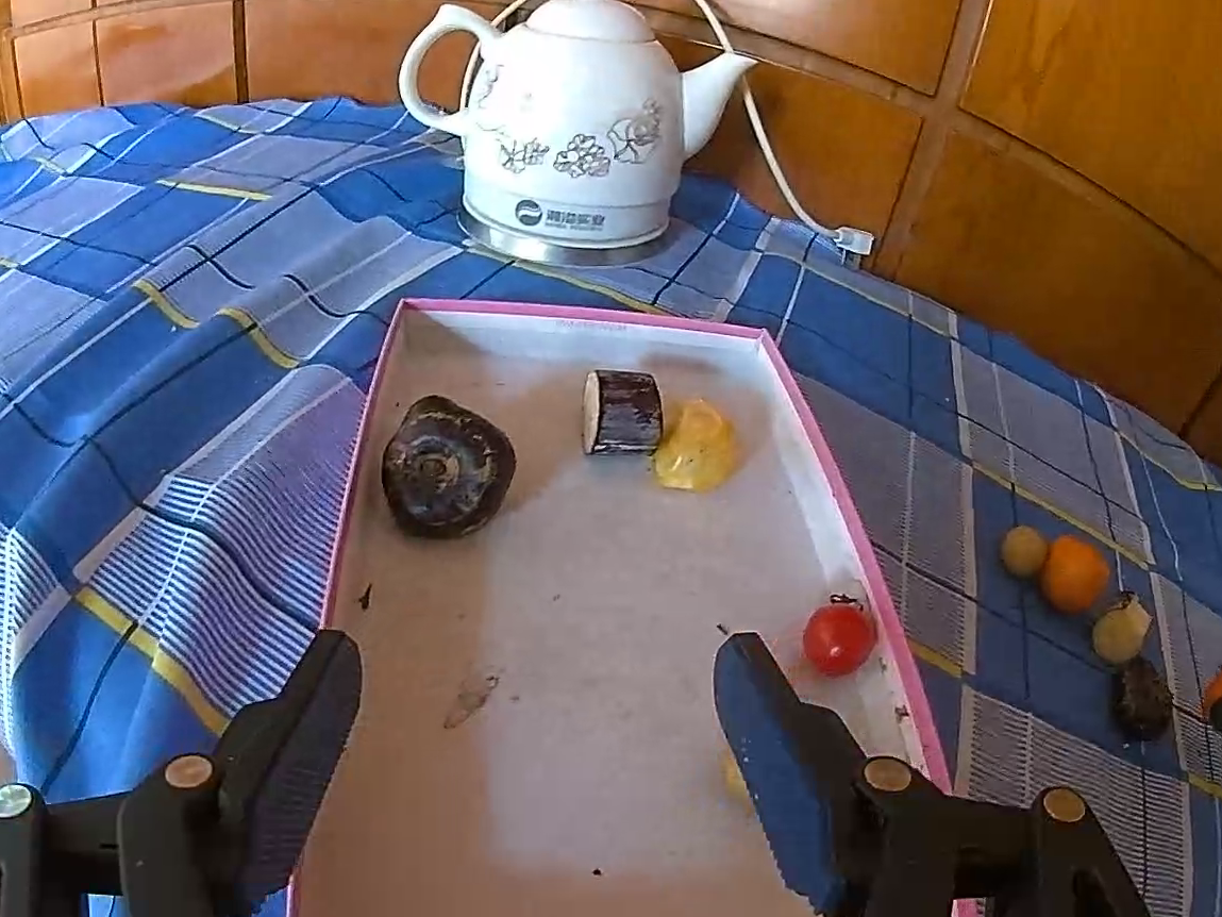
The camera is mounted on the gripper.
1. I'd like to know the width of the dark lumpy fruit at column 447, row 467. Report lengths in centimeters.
approx. 4.7 centimeters
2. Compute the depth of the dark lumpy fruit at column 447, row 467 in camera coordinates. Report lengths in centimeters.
approx. 23.2 centimeters
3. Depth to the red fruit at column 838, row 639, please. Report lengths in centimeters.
approx. 20.3 centimeters
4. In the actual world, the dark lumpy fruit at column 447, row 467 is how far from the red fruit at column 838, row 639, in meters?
approx. 0.151 meters
